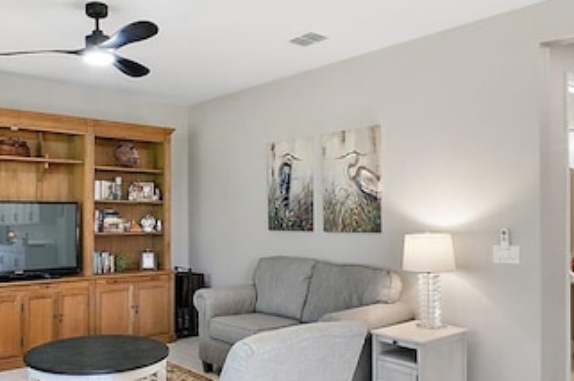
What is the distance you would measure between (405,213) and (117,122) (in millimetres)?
3118

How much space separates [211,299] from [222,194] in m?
1.74

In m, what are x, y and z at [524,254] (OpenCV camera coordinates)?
(1.54, 0.44, 3.72)

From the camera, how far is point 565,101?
4300mm

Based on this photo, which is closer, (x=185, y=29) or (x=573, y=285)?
(x=185, y=29)

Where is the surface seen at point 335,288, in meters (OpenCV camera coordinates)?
(0.37, 0.82, 4.43)

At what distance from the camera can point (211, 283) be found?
20.2ft

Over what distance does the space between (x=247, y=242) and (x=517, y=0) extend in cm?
329

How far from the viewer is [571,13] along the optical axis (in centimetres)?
360

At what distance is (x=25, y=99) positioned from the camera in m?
5.10

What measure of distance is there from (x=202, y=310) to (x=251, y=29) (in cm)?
239

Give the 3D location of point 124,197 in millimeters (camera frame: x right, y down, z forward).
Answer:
(-1854, 84, 5758)

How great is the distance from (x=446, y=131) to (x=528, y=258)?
1071mm

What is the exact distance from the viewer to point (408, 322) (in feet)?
13.2

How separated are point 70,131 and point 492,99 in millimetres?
3734

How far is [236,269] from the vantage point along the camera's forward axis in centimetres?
582

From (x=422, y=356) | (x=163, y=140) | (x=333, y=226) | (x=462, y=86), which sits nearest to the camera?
(x=422, y=356)

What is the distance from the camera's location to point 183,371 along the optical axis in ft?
14.8

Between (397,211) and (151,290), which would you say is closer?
(397,211)

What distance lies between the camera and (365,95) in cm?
468

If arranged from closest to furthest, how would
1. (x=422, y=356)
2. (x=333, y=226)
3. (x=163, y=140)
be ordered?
1. (x=422, y=356)
2. (x=333, y=226)
3. (x=163, y=140)

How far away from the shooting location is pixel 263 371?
72.9 inches
